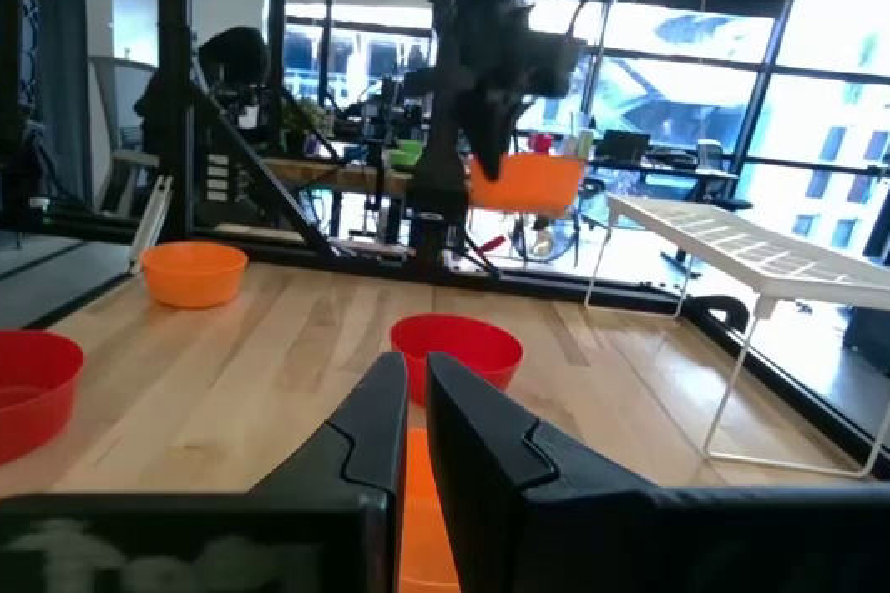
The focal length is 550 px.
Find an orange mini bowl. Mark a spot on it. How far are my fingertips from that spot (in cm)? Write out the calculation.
Where the fingertips would meet: pixel (428, 382), depth ≈ 10.9 cm
Orange mini bowl: pixel (201, 274), depth ≈ 58.9 cm
Forward = object depth − fingertip depth = 58.9 − 10.9 = 48.0 cm
Right of the fingertips ≈ -19.9 cm
Down from the fingertips ≈ -3.5 cm
Total distance = √(forward² + right² + down²) = √(48.0² + (-19.9)² + (-3.5)²) = 52.1 cm
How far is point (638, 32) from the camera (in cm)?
354.4
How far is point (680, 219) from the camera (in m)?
0.56
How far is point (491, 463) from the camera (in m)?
0.07
